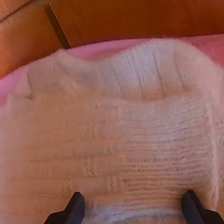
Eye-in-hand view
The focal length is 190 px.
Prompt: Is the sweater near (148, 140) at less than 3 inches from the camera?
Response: No

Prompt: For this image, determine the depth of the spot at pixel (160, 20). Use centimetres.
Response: Its depth is about 29.3 centimetres.

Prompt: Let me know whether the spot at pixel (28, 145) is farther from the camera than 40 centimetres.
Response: No

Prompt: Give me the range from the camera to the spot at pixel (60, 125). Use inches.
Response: That's 6.7 inches.

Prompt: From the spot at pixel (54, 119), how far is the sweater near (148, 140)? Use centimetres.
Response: About 9.5 centimetres apart.

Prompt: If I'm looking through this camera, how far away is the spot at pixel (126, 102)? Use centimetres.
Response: Estimated at 16.2 centimetres.

